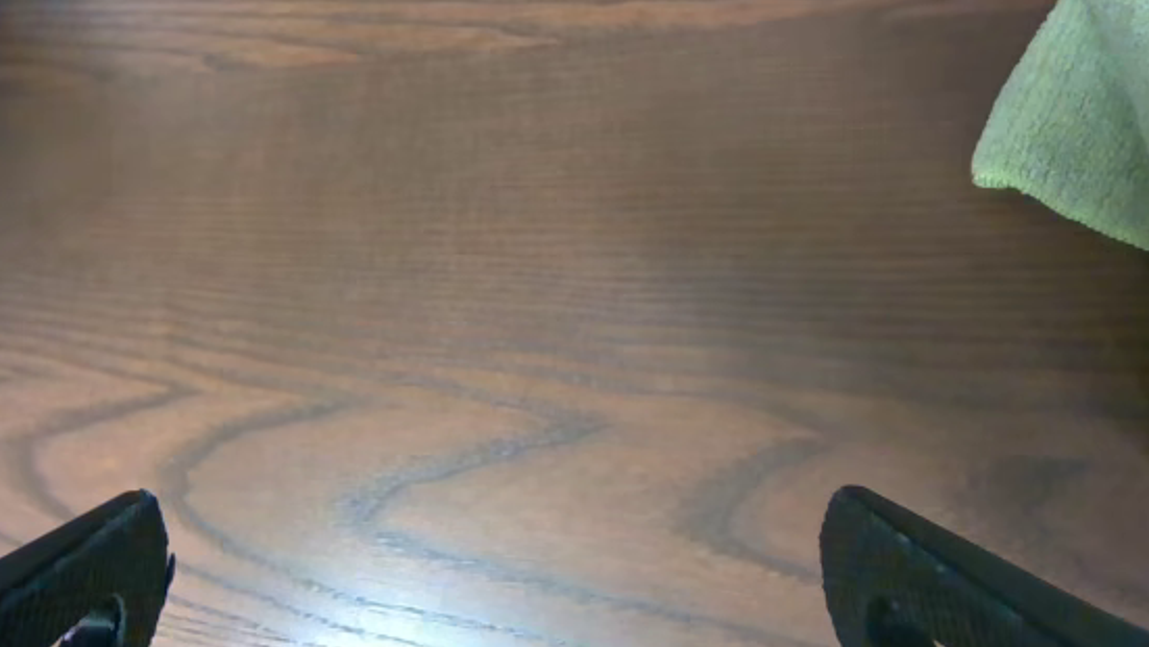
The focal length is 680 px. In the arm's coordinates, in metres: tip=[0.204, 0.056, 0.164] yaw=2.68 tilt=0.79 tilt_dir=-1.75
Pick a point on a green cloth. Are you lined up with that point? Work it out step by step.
Green cloth: pixel (1066, 147)
Going straight down, the gripper lands at: (612, 530)
Error right in the picture ≈ 0.169 m
Error up in the picture ≈ 0.130 m
Picture right, in the arm's axes = (cos(yaw), sin(yaw)) = (cos(2.68), sin(2.68)) = (-0.895, 0.445)
Picture up, in the arm's axes = (-sin(yaw), cos(yaw)) = (-0.445, -0.895)
Move = error right × picture right + error up × picture up = 0.169 × (-0.895, 0.445) + 0.130 × (-0.445, -0.895) = (-0.209, -0.041) m
Goal = tip + move = (0.204, 0.056) + (-0.209, -0.041) = (-0.005, 0.015) m
Distance to move = √((-0.209)² + (-0.041)²) = 0.213 m
Lined up (within 0.02 m)? 0.213 ≥ 0.02, so no
